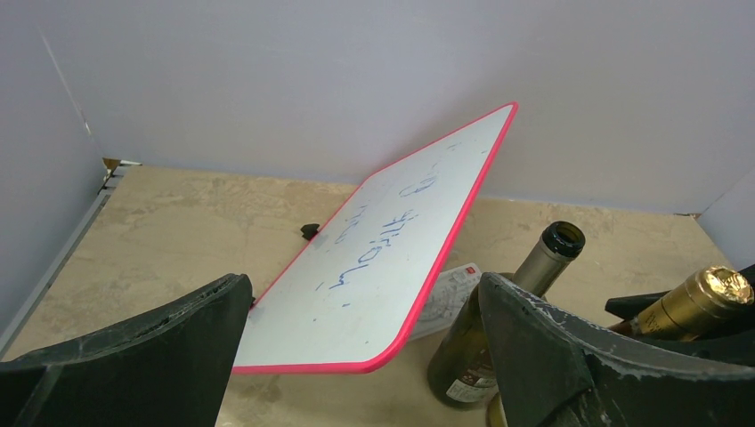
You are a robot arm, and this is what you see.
Moving straight along its axis, the tool tip reaches the level of the dark green bottle after 67mm.
Aligning the TCP with the dark green bottle requires a shift to the right.
